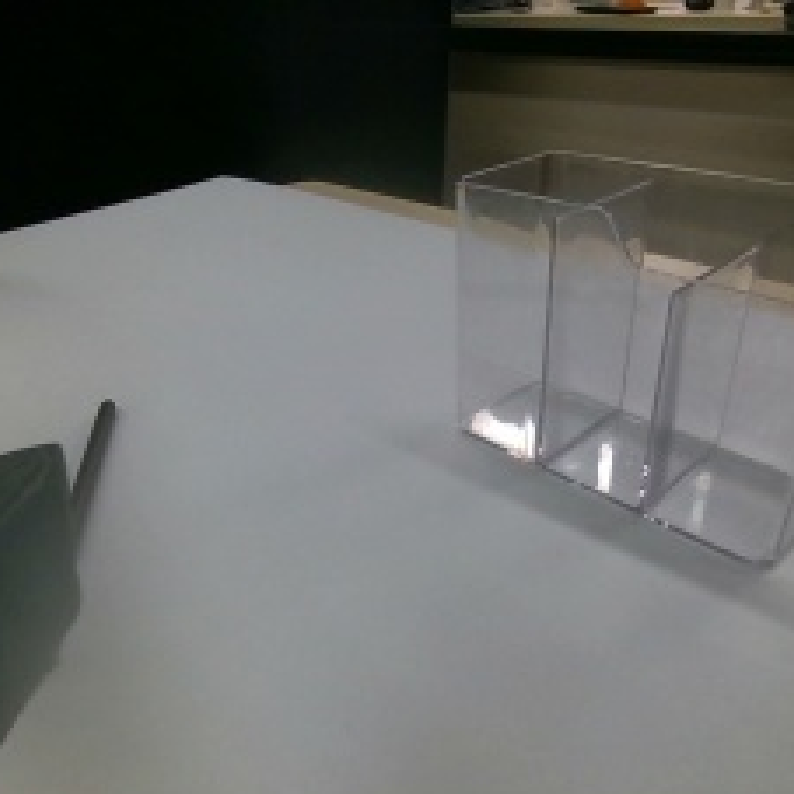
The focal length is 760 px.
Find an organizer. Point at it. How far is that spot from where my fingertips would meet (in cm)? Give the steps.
Where the fingertips would meet: pixel (432, 477), depth ≈ 11.2 cm
Organizer: pixel (676, 292), depth ≈ 21.3 cm
Ahead = object depth - fingertip depth = 21.3 - 11.2 = 10.1 cm
Right of the fingertips ≈ 7.7 cm
Down from the fingertips ≈ -4.5 cm
Distance = sqrt(ahead^2 + right^2 + down^2) = sqrt(10.1^2 + 7.7^2 + (-4.5)^2) = 13.5 cm
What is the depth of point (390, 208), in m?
0.67
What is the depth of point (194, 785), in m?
0.18
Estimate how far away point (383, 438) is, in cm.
30.7
